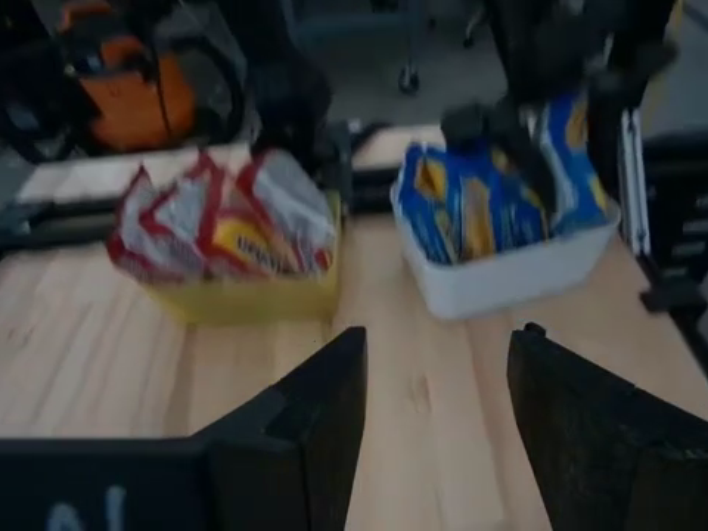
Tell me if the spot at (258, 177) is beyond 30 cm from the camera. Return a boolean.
true
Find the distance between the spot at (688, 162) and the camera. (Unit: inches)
The depth is 22.1 in.
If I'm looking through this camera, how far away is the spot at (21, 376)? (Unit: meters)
The camera is 0.484 m from the spot at (21, 376).
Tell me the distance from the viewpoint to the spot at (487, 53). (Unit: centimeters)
The spot at (487, 53) sits about 279.6 cm away.
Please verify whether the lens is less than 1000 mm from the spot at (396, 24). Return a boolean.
false
